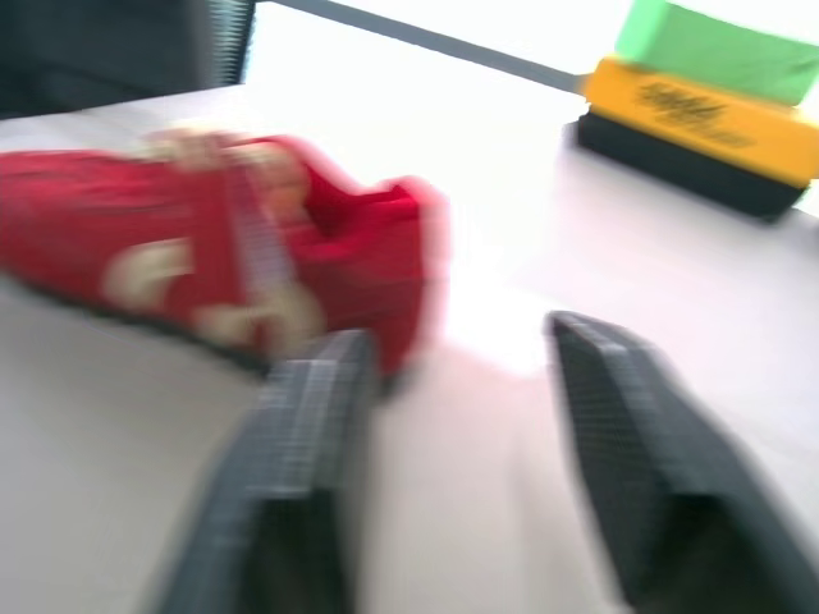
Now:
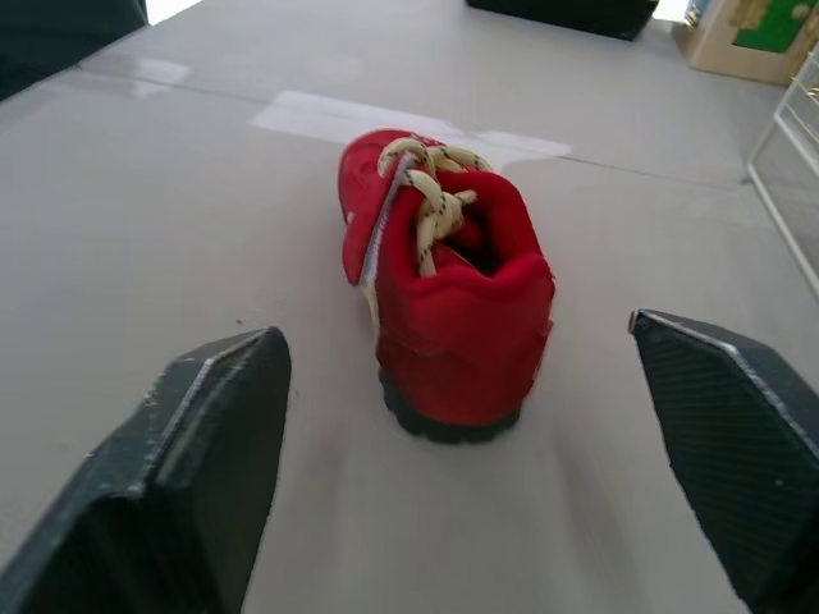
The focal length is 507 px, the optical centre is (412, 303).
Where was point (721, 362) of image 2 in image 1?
on the gripper
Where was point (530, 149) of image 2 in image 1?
hidden
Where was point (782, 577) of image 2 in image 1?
on the gripper
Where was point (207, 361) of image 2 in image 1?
on the gripper
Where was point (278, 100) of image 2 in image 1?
hidden
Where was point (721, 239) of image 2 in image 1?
out of view
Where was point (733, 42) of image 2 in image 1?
out of view
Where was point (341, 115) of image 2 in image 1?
hidden
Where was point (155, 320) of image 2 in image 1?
out of view
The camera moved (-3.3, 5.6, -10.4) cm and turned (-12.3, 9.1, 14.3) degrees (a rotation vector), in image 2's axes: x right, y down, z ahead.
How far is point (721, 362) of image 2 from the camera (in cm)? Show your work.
In image 1: it moves with the camera, so can't triangulate
Estimated depth ≈ 7.3 cm
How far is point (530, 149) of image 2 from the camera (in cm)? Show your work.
In image 1: hidden, so can't triangulate
Estimated depth ≈ 30.6 cm
